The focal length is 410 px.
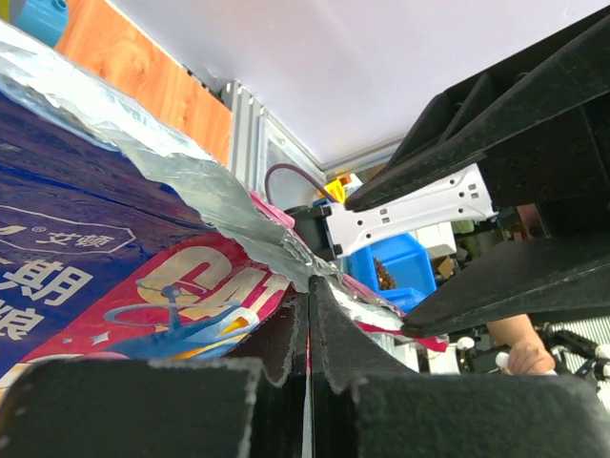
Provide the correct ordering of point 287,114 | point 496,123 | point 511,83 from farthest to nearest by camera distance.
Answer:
point 287,114 → point 511,83 → point 496,123

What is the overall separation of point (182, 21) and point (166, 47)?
0.050 m

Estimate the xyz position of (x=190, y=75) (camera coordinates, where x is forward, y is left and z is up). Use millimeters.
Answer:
(630, 175, 233)

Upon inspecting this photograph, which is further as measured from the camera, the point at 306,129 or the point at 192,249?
the point at 306,129

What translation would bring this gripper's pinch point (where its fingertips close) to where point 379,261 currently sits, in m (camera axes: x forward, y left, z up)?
(0.836, -0.178, -0.060)

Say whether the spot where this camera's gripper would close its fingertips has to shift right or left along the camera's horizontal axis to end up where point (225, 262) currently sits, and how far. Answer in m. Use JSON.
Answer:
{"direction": "left", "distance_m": 0.028}

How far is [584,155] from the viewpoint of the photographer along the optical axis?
152 mm

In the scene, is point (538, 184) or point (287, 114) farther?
point (287, 114)

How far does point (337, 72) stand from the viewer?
692 millimetres

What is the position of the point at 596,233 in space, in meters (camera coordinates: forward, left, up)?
(0.151, -0.109, -0.002)

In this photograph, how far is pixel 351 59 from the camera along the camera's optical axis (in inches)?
26.24

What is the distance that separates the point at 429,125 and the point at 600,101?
0.194 feet

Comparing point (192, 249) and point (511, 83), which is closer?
point (192, 249)

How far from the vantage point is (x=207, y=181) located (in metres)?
0.091

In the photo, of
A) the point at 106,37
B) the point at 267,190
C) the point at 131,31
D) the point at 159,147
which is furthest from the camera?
the point at 267,190

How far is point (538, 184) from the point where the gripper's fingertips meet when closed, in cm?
10.8

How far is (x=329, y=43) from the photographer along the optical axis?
63.9 cm

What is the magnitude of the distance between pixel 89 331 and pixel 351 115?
0.699 meters

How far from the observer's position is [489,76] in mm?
162

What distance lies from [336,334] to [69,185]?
67 mm

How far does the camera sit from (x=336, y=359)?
0.076 m

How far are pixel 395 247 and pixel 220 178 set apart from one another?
36.62 inches

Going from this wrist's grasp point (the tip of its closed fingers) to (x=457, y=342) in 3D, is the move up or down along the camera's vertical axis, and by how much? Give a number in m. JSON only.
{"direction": "down", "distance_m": 0.291}

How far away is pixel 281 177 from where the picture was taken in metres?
0.735

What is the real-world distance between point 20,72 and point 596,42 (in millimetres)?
141

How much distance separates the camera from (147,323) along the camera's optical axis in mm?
155

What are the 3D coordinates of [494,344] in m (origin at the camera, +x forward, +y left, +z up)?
(1.035, -0.483, -0.296)
